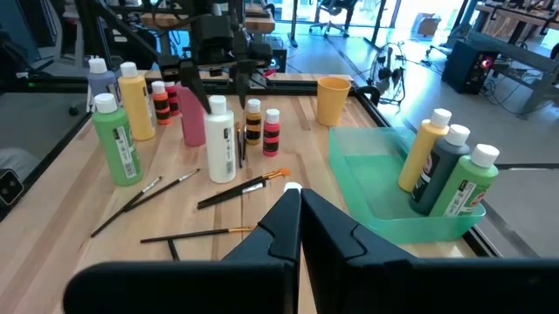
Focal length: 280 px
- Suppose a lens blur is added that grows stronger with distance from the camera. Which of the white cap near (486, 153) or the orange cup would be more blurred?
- The orange cup
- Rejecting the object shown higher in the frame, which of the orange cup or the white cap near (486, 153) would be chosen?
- The white cap
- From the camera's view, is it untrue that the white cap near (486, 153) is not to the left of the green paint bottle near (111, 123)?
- No
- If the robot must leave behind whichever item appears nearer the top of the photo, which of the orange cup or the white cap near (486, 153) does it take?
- The white cap
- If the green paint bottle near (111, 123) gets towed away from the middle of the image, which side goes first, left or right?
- Left
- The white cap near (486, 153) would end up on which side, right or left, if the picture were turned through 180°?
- Left
